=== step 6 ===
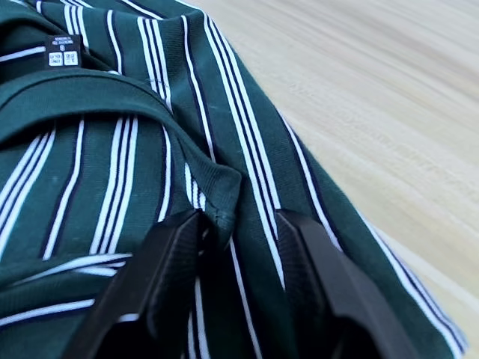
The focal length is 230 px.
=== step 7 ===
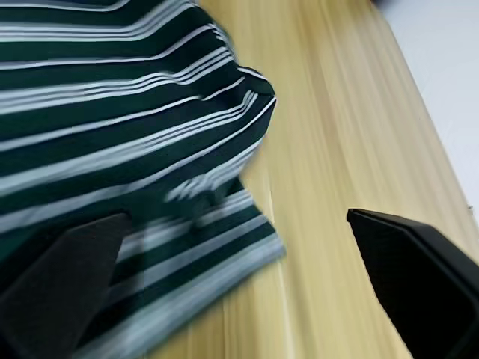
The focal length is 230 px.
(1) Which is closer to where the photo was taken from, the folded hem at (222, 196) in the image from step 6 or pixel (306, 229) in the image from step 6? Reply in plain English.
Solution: Pretty sure it's pixel (306, 229) in the image from step 6.
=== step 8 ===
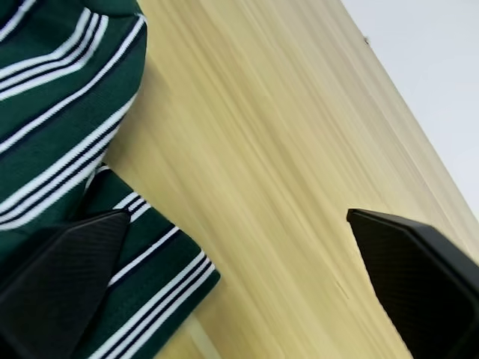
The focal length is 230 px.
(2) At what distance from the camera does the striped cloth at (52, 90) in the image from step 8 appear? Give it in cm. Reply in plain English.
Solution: The camera is 9.3 centimeters from the striped cloth at (52, 90) in the image from step 8.
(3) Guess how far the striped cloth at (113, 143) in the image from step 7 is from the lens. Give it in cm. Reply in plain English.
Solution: 12.6 centimeters from the camera.
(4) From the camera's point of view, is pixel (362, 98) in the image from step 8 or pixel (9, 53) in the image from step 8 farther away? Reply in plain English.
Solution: I think pixel (362, 98) in the image from step 8.
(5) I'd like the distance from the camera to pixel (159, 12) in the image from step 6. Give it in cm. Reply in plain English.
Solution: Maybe 15.4 centimeters.
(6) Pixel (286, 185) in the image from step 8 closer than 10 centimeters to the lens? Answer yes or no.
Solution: no
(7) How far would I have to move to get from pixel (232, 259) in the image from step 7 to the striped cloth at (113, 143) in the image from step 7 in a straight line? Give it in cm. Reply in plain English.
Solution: Best guess: 9.8 centimeters.
